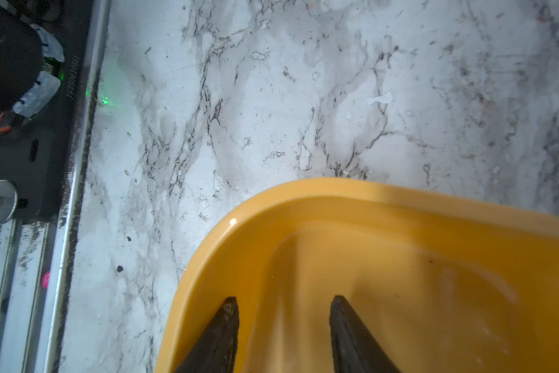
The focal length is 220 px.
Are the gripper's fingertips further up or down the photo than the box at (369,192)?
down

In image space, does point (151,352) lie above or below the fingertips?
below

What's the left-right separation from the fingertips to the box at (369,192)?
2.7 centimeters to the right

